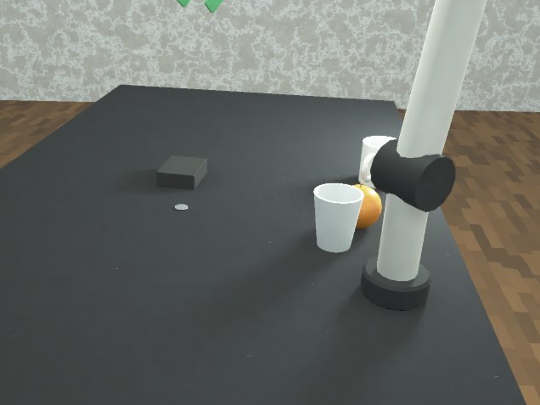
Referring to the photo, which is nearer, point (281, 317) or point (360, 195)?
point (281, 317)

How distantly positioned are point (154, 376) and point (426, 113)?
0.415 meters

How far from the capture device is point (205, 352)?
64.1 cm

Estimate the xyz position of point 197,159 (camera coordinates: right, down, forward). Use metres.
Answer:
(-0.142, -0.084, 1.125)

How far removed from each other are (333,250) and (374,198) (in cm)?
11.7

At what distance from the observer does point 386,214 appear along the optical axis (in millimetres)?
714

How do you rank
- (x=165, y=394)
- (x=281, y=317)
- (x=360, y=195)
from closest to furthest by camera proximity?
(x=165, y=394) → (x=281, y=317) → (x=360, y=195)

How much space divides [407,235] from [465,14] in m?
0.258

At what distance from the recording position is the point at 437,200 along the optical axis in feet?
2.246

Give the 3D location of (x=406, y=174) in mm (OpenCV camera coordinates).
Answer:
(157, -32, 663)

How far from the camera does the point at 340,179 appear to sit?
3.724 feet

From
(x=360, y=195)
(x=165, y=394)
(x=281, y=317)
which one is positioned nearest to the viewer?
(x=165, y=394)

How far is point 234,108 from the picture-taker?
158.3cm

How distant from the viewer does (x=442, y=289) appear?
78.0 centimetres

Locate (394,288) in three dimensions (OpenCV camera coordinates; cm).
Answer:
(15.6, 10.8, 71.7)

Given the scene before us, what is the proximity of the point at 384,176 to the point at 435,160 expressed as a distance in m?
0.065

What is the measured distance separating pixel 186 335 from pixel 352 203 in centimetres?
30.8

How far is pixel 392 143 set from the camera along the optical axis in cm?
70.1

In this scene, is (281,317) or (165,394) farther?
(281,317)

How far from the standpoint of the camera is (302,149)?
129.4cm

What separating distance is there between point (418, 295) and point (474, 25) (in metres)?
0.325

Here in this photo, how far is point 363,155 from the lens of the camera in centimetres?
110.1
